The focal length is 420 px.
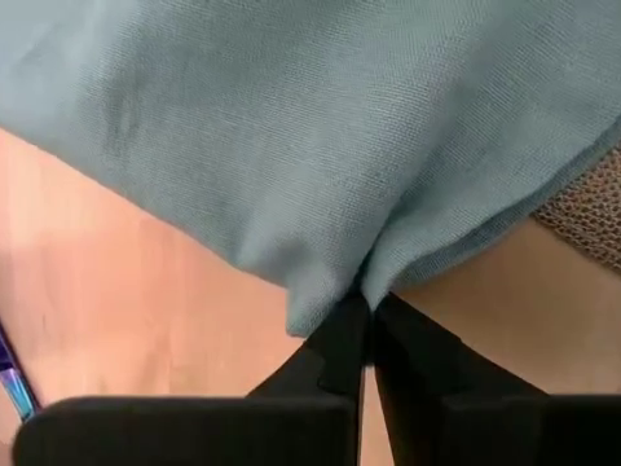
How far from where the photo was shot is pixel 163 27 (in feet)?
0.413

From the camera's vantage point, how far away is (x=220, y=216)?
133mm

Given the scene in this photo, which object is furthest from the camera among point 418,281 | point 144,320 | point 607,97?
point 144,320

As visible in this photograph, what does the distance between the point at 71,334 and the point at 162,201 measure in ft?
0.267

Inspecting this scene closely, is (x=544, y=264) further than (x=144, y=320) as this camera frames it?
No

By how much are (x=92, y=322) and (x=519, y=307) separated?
15.7 cm

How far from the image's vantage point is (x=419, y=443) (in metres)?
0.065

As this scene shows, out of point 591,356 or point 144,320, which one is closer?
point 591,356

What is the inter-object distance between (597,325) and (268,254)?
0.285ft

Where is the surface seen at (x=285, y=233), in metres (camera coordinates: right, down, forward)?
(-0.007, 0.000, 0.119)

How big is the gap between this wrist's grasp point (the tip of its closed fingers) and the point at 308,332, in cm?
2.1

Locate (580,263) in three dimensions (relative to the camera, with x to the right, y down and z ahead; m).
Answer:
(0.064, 0.007, 0.096)

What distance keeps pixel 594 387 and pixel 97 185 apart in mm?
170

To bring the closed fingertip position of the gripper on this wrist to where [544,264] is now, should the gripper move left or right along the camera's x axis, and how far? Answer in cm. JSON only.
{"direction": "right", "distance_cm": 4.2}

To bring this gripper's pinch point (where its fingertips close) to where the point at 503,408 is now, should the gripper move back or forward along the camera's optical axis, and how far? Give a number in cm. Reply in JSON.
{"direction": "back", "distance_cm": 6.8}

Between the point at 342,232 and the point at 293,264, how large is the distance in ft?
0.066

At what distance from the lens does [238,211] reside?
130 millimetres

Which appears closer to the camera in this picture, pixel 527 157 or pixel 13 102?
pixel 527 157

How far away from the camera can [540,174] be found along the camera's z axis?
0.313ft

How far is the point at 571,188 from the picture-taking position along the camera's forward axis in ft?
0.310

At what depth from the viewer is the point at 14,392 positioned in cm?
19.6

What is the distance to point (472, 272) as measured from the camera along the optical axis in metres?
0.107

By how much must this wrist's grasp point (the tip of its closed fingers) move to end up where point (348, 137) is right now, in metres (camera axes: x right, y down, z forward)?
(-0.005, -0.045, 0.001)

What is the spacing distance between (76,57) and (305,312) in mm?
115

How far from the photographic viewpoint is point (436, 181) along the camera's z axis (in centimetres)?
10.5

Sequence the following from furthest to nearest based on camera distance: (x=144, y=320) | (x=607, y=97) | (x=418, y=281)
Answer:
(x=144, y=320) → (x=418, y=281) → (x=607, y=97)

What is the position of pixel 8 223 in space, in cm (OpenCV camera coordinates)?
(-13.0, -0.4, 18.5)
